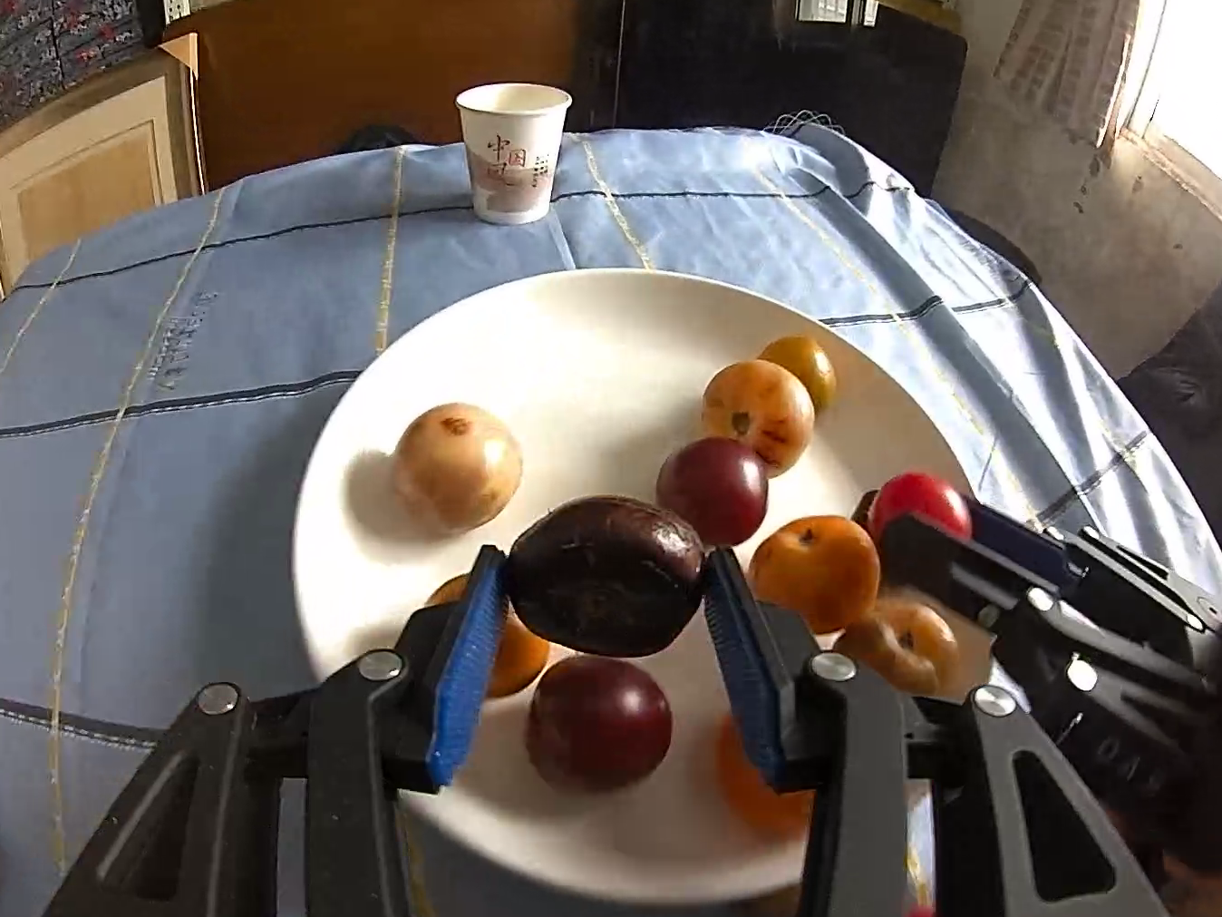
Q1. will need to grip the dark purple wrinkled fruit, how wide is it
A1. 41 mm.

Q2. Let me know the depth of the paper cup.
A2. 316 mm.

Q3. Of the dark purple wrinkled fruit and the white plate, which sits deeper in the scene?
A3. The white plate.

